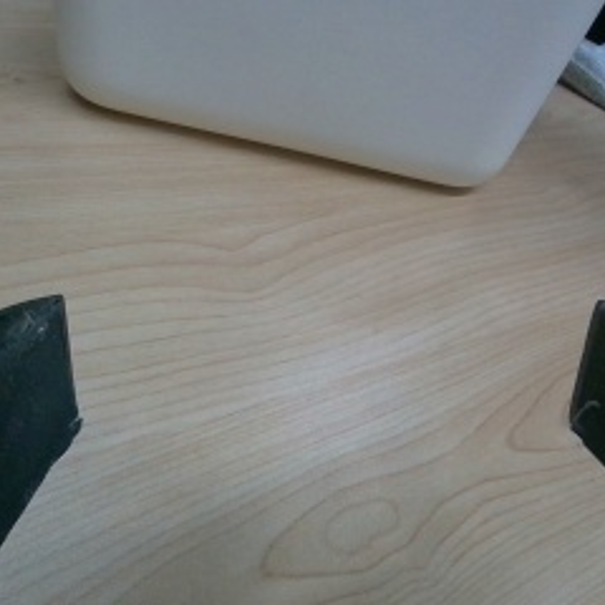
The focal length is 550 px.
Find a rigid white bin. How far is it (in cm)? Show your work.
Pixel: (397, 86)
Edge pixels: (79, 93), (548, 93)
Size in the image = 548 - 79 = 469 px
True size: about 22.7 cm
Distance from the camera = focal length * true size / size in the image = 550 * 22.7 / 469 = 26.6 cm
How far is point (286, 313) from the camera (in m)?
0.205
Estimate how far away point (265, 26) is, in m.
0.238
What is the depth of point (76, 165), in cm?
24.6
